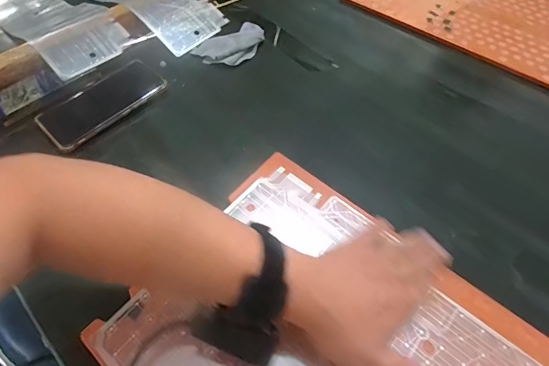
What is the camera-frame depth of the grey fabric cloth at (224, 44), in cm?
60.2
